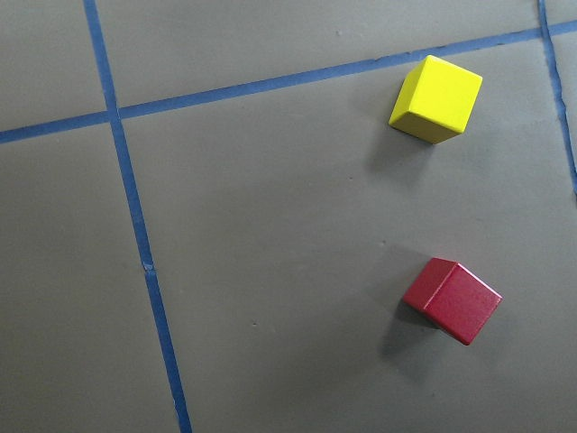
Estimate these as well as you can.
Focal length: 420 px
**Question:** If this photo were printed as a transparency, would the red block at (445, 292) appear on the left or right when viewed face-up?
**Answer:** right

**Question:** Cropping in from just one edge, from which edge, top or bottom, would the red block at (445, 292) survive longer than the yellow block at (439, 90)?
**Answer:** top

